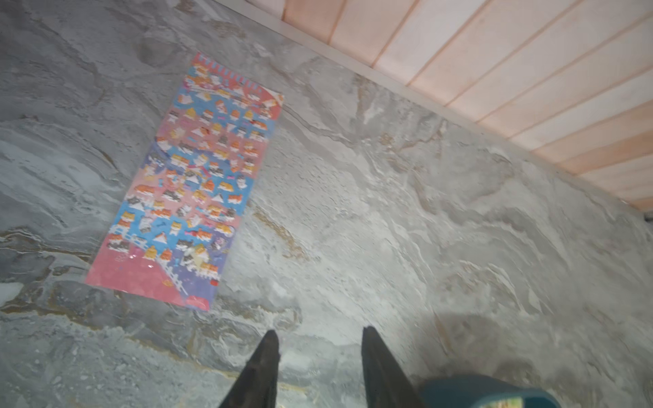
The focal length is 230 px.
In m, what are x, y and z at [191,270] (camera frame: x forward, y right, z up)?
(0.203, -0.114, -0.052)

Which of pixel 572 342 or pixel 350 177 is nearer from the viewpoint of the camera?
pixel 350 177

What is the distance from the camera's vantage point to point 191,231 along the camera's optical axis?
210 mm

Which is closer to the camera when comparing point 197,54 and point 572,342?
point 197,54

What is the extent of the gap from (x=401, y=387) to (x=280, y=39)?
320 millimetres

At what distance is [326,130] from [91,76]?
22.3cm

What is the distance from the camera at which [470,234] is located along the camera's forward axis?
0.318 m

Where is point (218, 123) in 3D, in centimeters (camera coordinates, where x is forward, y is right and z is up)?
(23.2, -10.4, 8.1)

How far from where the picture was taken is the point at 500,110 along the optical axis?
0.359 m

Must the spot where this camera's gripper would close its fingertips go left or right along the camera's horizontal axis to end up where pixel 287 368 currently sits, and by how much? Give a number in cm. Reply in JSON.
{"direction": "left", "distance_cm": 3.2}

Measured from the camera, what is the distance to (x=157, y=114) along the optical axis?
8.49 inches

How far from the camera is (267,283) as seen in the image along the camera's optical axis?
223 millimetres

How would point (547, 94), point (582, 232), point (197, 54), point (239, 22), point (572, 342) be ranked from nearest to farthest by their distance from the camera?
point (197, 54) < point (239, 22) < point (547, 94) < point (572, 342) < point (582, 232)

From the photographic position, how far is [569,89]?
1.007ft

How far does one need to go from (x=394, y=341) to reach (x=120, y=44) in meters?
0.396

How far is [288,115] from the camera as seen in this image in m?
0.258

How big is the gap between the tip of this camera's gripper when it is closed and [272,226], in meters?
0.151

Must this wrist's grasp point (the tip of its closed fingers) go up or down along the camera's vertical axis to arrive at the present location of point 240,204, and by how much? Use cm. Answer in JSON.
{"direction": "up", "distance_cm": 5.4}

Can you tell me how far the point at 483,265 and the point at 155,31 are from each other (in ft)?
1.535

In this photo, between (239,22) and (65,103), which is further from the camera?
(239,22)

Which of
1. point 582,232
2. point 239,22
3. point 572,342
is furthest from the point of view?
point 582,232

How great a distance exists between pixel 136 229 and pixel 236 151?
108 mm

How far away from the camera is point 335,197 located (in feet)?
0.856

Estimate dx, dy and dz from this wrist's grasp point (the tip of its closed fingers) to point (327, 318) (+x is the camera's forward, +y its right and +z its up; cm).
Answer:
(14.2, 0.7, -5.6)

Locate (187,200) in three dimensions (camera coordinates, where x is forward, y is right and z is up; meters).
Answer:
(0.212, -0.123, 0.007)

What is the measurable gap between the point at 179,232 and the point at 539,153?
23.24 inches

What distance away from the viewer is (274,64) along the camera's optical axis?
0.263 m
